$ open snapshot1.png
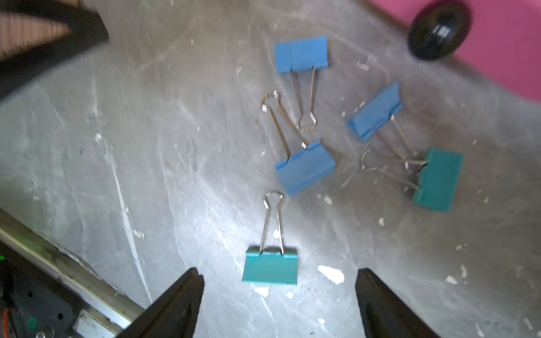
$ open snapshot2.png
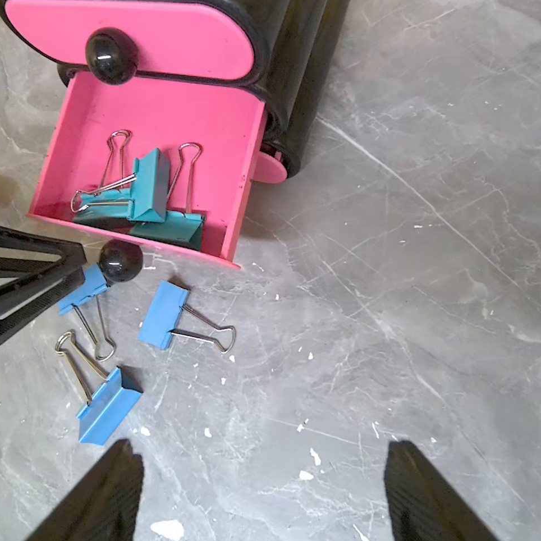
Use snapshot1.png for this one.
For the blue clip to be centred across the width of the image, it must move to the left.
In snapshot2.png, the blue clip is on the left.
